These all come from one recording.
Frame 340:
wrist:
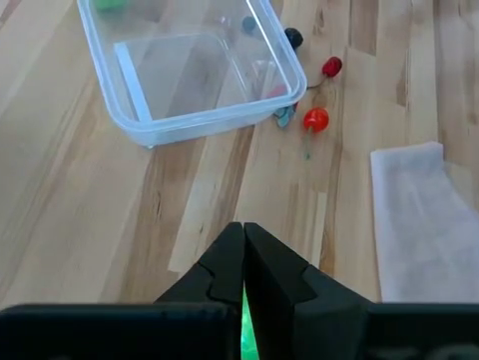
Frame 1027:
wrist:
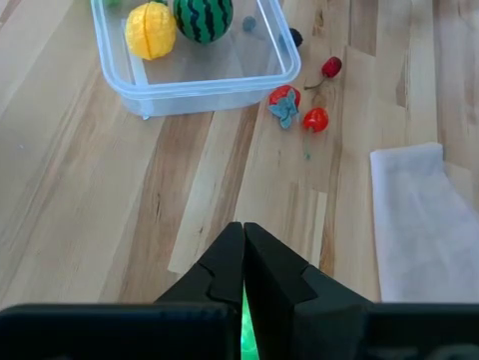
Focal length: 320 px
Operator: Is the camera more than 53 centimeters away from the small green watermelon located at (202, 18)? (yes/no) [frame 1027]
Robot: No.
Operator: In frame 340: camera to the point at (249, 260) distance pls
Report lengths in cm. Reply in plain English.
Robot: 9 centimeters or so.
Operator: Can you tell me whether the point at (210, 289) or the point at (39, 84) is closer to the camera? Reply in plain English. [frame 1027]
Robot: The point at (210, 289), I think.
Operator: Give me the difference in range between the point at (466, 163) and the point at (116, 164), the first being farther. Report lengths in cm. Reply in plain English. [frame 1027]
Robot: 12 centimeters more distance.
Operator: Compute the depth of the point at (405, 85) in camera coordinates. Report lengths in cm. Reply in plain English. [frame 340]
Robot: 42 centimeters or so.
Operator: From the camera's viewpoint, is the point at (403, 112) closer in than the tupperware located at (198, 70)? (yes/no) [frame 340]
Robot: No.
